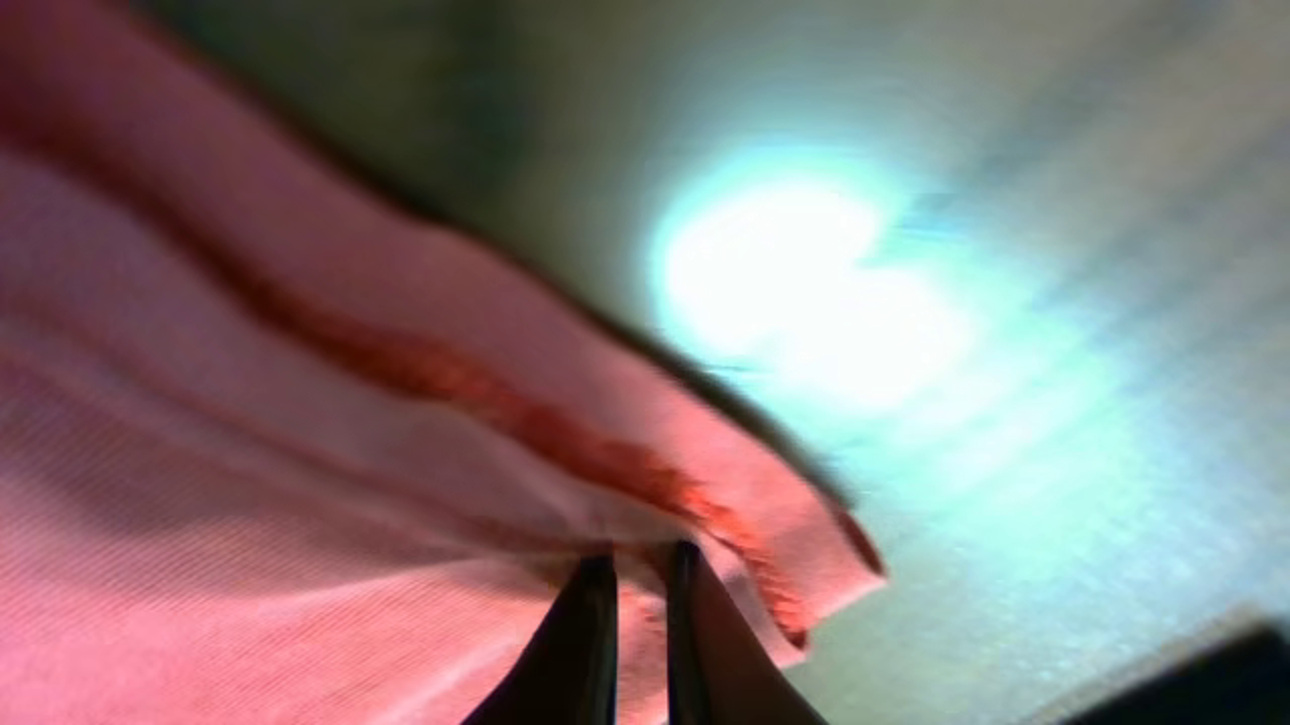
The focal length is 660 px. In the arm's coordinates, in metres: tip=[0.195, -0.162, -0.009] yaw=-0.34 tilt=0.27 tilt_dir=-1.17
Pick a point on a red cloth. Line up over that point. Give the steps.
Red cloth: pixel (333, 440)
Where the gripper would land: (633, 577)
Offset right in the image ≈ -0.036 m
Offset up in the image ≈ 0.031 m
Image right, in the arm's axes = (cos(yaw), sin(yaw)) = (cos(-0.34), sin(-0.34)) = (0.943, -0.333)
Image up, in the arm's axes = (-sin(yaw), cos(yaw)) = (0.333, 0.943)
Move = offset right × image right + offset up × image up = -0.036 × (0.943, -0.333) + 0.031 × (0.333, 0.943) = (-0.024, 0.041) m
Target = tip + move = (0.195, -0.162) + (-0.024, 0.041) = (0.171, -0.121) m
Length of the move = √((-0.024)² + 0.041²) = 0.048 m
Lined up before the move (within 0.02 m)? 0.048 ≥ 0.02, so no
